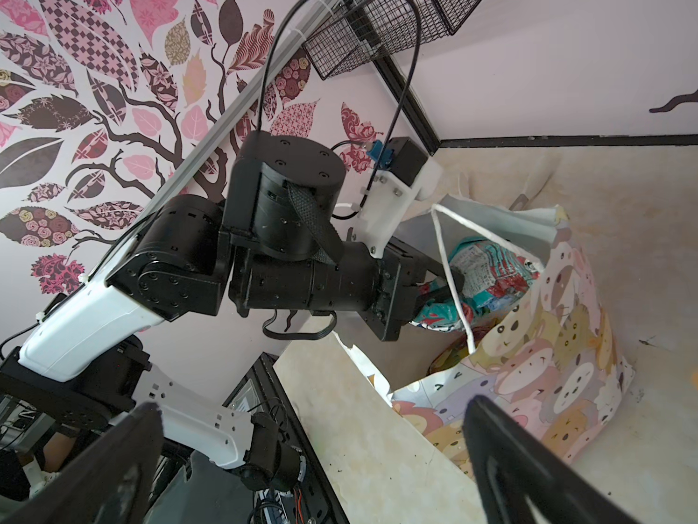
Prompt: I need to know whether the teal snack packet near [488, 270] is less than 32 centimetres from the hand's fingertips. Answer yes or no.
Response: Yes

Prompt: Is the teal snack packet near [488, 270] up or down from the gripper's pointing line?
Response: Down

